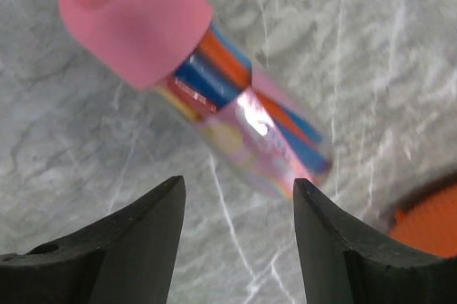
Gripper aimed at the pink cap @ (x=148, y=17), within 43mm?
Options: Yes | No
No
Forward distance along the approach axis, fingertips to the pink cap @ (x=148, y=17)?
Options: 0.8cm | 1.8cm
1.8cm
